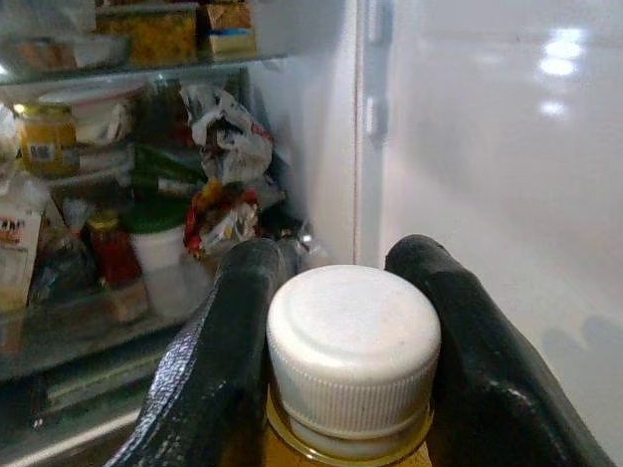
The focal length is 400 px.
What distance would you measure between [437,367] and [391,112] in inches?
12.13

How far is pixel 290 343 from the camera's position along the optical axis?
6.2cm

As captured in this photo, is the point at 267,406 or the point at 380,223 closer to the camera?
the point at 267,406

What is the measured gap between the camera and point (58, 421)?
48.7 cm

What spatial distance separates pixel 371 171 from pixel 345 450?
34.0 cm

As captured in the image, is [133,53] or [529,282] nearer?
[529,282]

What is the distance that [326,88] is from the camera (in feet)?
1.448

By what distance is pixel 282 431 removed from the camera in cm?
6.7

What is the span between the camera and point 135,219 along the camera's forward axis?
0.527m

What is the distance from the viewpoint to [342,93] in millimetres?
418

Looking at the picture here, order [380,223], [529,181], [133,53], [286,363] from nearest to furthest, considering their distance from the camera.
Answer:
1. [286,363]
2. [529,181]
3. [380,223]
4. [133,53]

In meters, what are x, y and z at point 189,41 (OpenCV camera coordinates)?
(-0.164, -0.258, 0.536)

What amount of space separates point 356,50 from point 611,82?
0.806 ft

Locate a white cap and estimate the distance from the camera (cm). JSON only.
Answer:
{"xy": [351, 343], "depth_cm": 6.1}

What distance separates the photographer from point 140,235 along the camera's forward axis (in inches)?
20.81

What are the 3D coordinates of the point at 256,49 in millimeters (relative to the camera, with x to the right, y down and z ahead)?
(-79, -263, 570)

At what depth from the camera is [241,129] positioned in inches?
21.47

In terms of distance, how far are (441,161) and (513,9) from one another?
107mm
